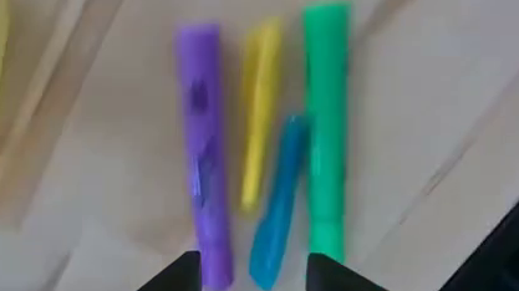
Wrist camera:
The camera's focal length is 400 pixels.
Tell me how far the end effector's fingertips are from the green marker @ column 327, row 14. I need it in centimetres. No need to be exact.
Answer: around 11 centimetres
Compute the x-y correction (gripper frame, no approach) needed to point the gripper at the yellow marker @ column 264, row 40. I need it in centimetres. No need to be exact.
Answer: 1 centimetre right, then 6 centimetres up
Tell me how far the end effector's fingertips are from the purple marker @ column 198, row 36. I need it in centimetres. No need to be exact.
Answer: around 10 centimetres
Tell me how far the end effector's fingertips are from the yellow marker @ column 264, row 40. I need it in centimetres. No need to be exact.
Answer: around 10 centimetres
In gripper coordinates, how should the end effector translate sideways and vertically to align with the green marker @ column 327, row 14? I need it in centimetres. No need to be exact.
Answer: 3 centimetres right and 7 centimetres up
